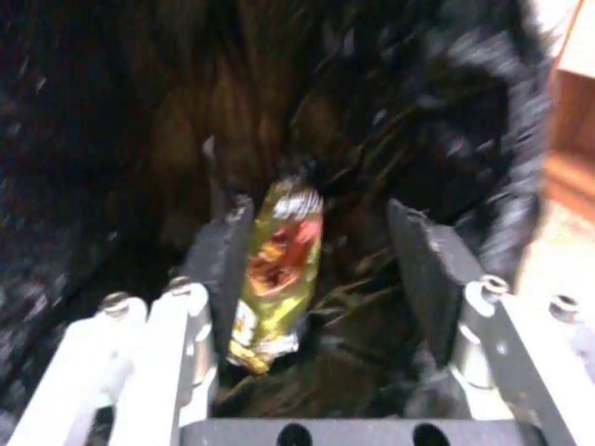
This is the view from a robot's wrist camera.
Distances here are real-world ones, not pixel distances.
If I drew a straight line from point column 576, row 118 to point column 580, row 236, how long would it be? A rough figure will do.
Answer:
It's about 385 mm.
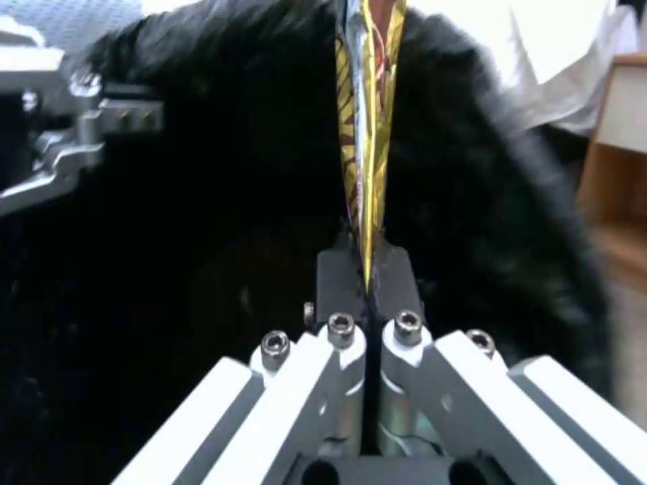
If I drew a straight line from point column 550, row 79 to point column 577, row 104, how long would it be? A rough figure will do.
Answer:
It's about 143 mm.
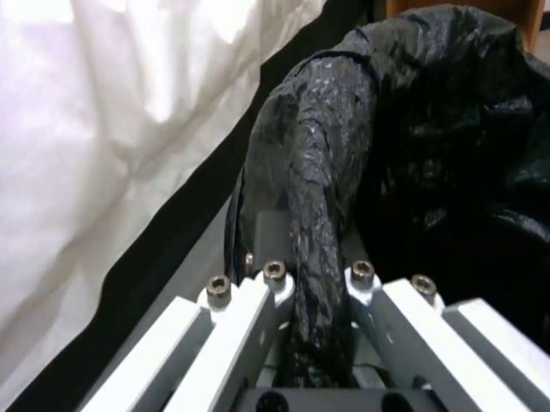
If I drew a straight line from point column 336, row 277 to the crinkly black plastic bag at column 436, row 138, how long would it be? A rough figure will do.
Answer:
It's about 120 mm.
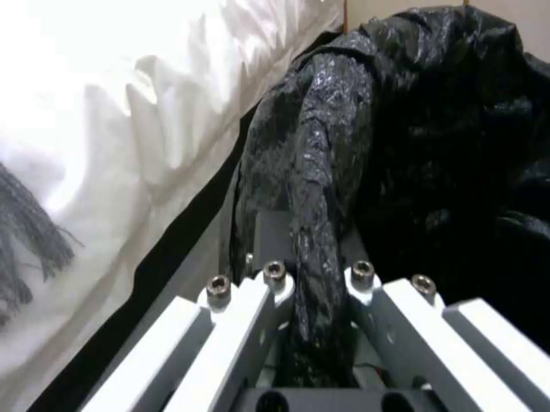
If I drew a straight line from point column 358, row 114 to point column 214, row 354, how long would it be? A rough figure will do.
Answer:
It's about 89 mm.
